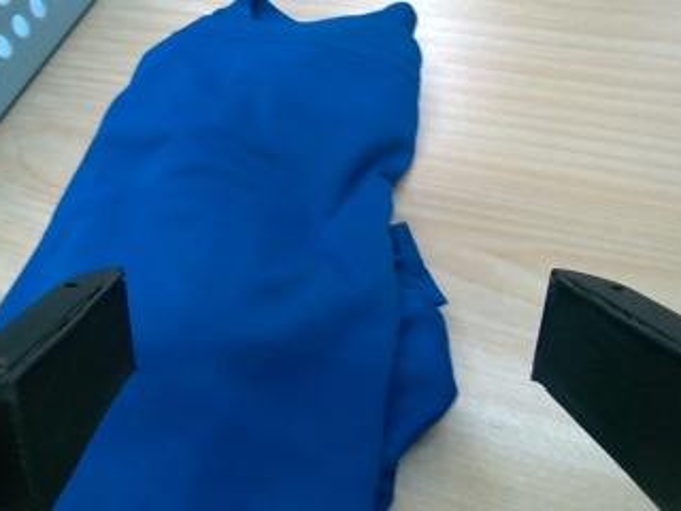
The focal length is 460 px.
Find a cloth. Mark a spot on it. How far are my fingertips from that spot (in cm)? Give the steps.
Where the fingertips would meet: at (325, 282), depth ≈ 11.2 cm
Cloth: at (264, 265), depth ≈ 13.2 cm
Forward = object depth - fingertip depth = 13.2 - 11.2 = 2.0 cm
Right of the fingertips ≈ -1.6 cm
Down from the fingertips ≈ -0.4 cm
Distance = √(forward² + right² + down²) = √(2.0² + (-1.6)² + (-0.4)²) = 2.6 cm
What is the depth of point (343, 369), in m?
0.121
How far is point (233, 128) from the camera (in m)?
0.166
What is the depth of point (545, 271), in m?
0.153
